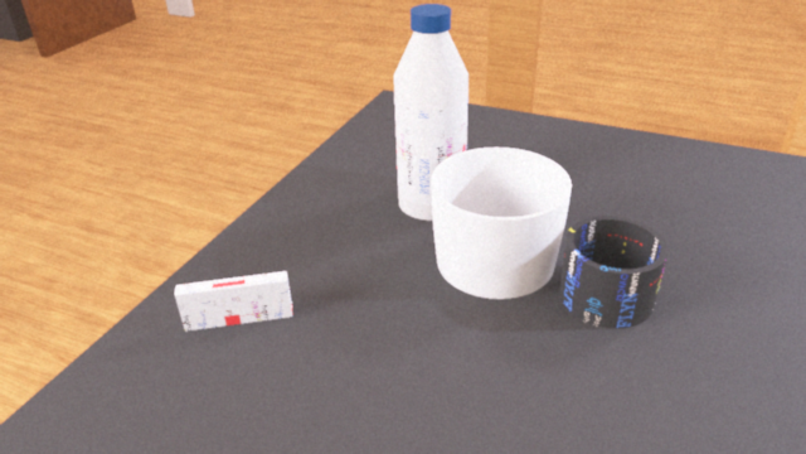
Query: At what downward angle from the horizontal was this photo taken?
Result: 35°.
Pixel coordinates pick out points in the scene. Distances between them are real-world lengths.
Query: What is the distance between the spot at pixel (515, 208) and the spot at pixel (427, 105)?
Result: 0.11 meters.
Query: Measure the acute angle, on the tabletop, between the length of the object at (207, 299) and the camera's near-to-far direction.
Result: 81°.
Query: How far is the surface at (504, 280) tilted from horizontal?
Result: 85°.
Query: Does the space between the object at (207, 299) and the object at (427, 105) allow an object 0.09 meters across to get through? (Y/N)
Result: Y.
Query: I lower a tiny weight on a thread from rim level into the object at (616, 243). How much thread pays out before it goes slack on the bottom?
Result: 0.04 meters.
